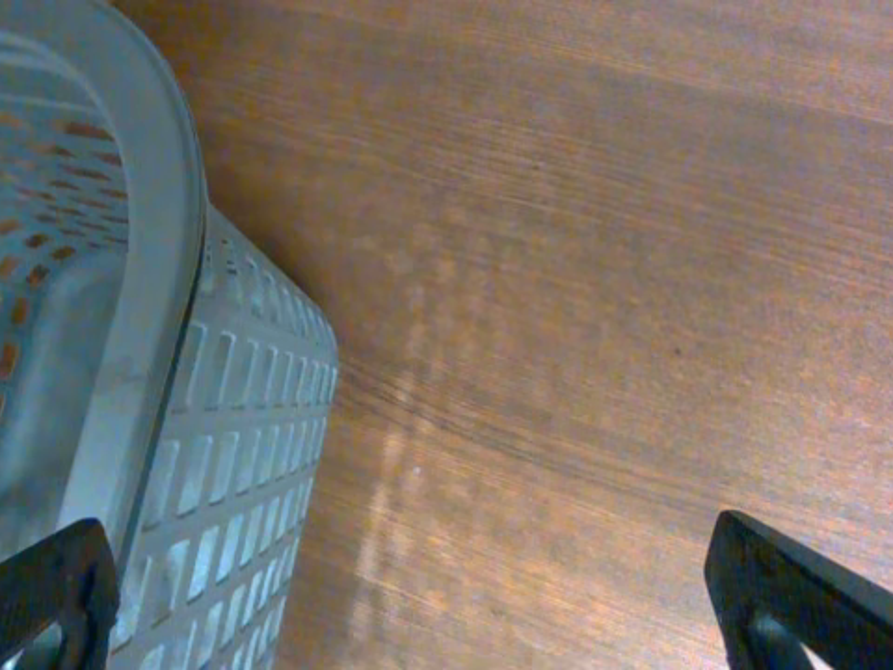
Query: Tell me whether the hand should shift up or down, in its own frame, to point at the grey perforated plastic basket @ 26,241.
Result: Down.
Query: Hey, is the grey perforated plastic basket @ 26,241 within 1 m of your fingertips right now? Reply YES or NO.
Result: YES.
